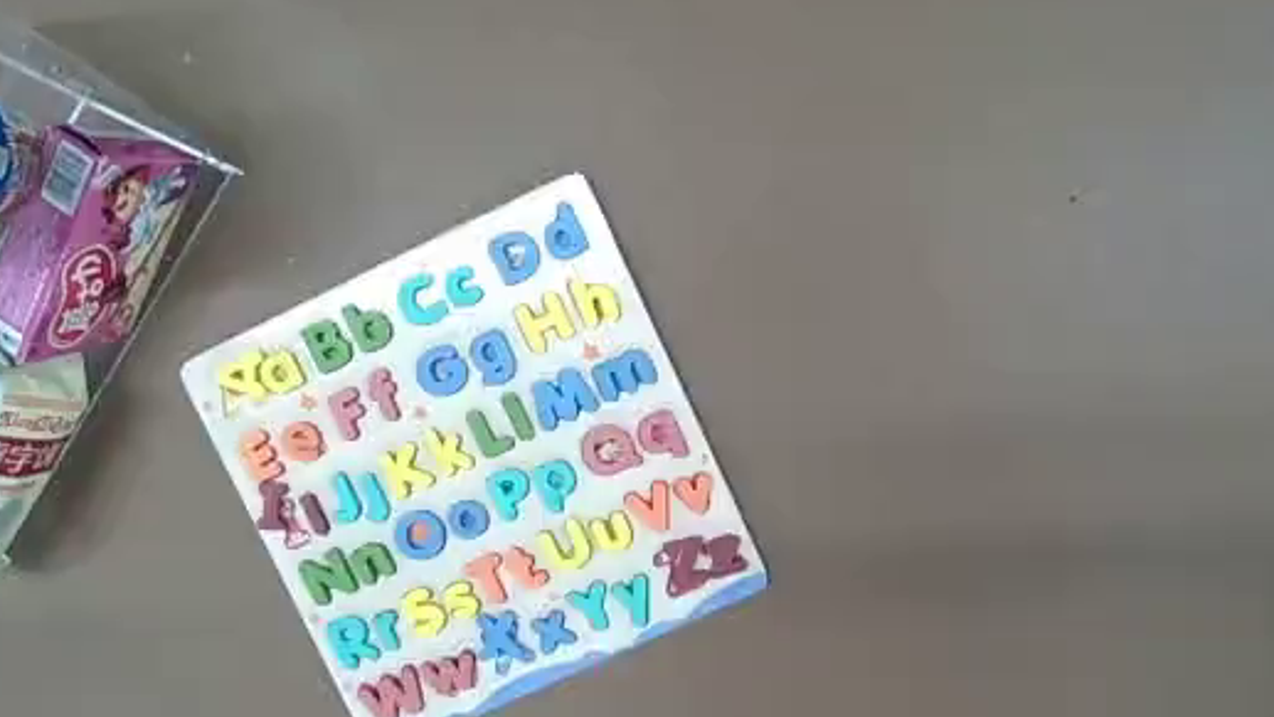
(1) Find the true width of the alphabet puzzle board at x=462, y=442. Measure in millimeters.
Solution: approximately 298 mm
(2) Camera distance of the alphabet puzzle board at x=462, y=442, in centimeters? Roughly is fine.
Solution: approximately 63 cm
